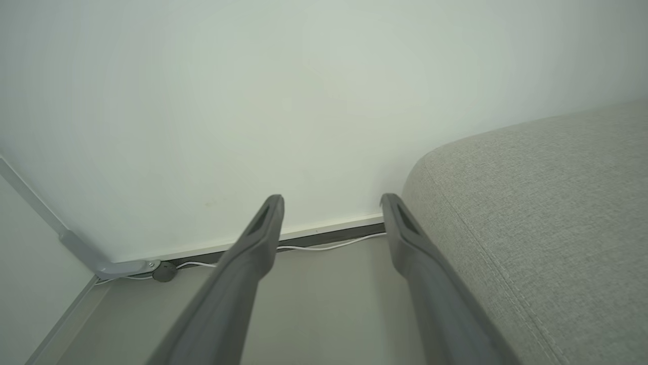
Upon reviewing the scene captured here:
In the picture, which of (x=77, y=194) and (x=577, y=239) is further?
(x=77, y=194)

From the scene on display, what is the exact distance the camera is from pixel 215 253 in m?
0.67

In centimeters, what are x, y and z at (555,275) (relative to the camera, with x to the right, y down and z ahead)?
(16.5, 6.7, 17.4)

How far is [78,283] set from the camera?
60.0 centimetres

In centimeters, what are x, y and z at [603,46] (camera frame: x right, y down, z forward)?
(49.3, -23.7, 41.6)

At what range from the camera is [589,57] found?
1.402 feet

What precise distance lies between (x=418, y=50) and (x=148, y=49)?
462 millimetres

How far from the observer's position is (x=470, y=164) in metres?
0.30

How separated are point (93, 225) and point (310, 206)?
0.55m

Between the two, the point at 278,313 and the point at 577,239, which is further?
the point at 278,313

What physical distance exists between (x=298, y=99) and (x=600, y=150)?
416mm

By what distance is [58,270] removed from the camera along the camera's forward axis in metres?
0.56

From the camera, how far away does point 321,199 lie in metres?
0.60

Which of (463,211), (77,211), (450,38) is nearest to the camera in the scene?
(463,211)

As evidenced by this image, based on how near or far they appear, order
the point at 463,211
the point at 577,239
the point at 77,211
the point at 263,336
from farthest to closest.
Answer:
the point at 77,211, the point at 263,336, the point at 463,211, the point at 577,239

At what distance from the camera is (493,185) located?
259 millimetres

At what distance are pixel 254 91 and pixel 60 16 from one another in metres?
0.33

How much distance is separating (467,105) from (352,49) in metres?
0.25

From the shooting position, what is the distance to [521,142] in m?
0.30

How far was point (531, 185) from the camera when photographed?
9.33 inches

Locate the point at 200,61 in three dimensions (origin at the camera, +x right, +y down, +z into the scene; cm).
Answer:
(-21.4, -20.6, 42.9)

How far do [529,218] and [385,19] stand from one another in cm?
35.9

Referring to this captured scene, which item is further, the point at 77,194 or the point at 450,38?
the point at 77,194
